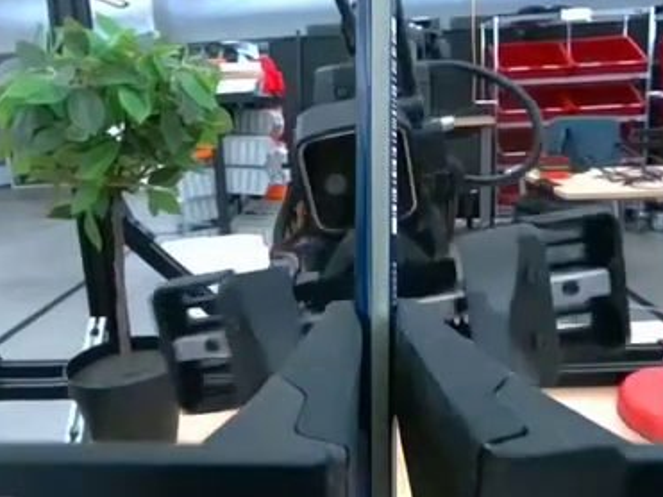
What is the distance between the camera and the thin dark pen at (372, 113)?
Maybe 0.100 m.
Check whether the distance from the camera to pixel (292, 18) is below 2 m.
No.
